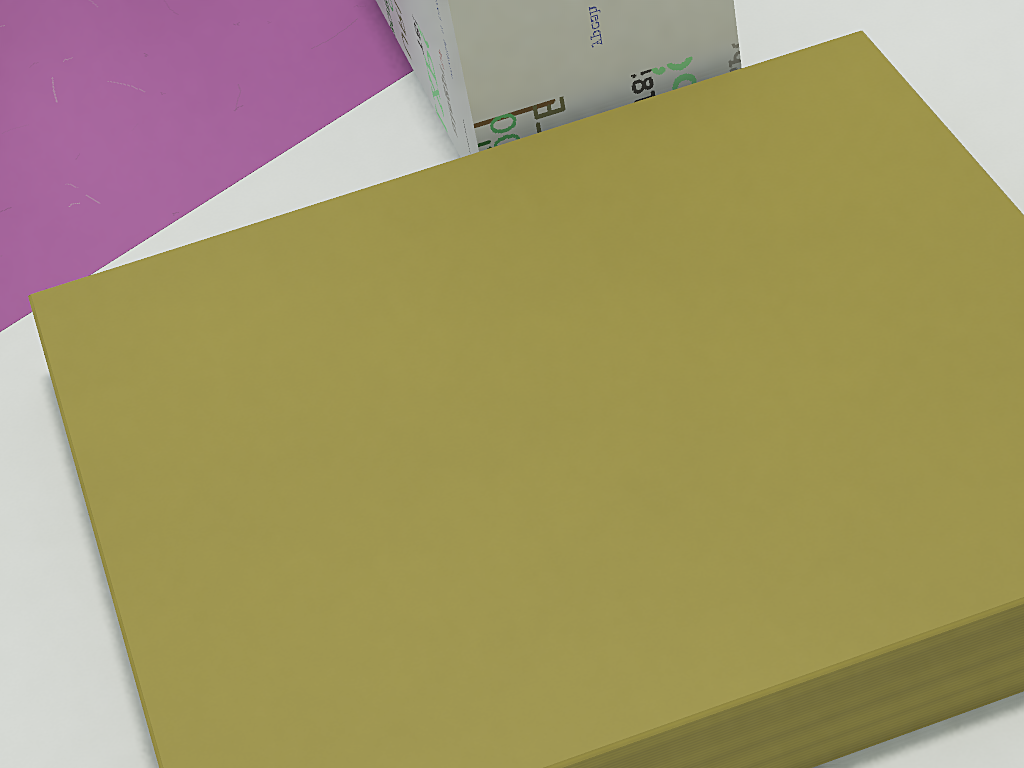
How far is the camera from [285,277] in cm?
55.2

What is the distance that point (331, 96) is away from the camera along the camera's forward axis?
2.137ft

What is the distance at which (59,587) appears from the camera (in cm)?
52.2

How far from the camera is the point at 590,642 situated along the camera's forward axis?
451 millimetres

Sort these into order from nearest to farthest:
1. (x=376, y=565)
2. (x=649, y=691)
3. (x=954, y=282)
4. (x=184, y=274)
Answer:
(x=649, y=691)
(x=376, y=565)
(x=954, y=282)
(x=184, y=274)

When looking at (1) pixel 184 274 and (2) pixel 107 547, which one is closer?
(2) pixel 107 547

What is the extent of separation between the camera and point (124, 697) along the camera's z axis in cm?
49.5

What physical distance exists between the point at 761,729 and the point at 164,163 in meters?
0.268

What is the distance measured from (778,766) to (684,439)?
0.073m

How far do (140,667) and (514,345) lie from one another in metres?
0.109

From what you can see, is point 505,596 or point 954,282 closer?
point 505,596

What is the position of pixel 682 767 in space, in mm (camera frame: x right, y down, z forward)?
(30, 68, 440)

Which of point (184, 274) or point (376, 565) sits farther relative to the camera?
point (184, 274)

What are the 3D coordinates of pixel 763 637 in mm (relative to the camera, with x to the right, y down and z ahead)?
(45, 46, 445)

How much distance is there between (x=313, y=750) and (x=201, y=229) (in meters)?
0.206

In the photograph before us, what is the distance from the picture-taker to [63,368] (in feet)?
1.770

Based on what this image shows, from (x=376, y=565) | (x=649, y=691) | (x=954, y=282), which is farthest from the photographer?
(x=954, y=282)

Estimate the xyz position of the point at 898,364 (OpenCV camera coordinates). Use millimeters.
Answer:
(78, -4, 496)

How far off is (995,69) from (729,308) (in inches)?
5.31

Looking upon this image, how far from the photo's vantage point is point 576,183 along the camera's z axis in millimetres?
562

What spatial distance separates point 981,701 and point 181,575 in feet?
0.508

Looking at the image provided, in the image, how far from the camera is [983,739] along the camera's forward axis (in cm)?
45.1

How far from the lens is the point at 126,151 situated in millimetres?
647
